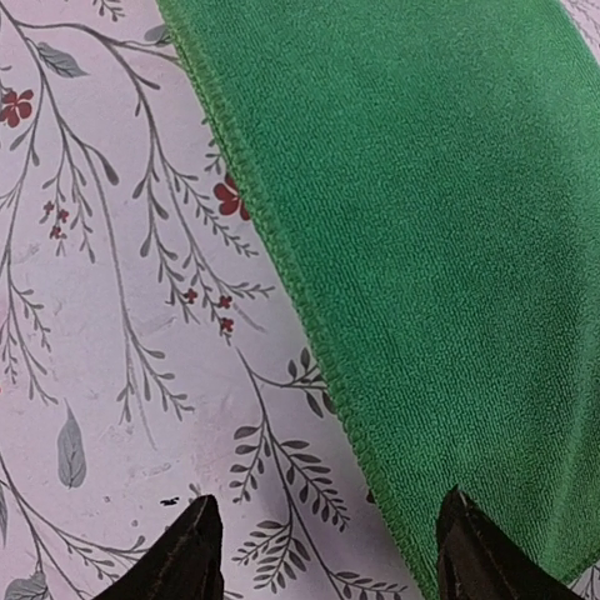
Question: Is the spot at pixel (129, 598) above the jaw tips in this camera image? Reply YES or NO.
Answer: NO

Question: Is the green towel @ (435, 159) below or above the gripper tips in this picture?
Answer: Above

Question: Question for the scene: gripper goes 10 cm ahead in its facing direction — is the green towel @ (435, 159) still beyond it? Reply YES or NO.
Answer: NO

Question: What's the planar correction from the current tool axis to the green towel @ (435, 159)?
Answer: Right: 33 mm, up: 73 mm

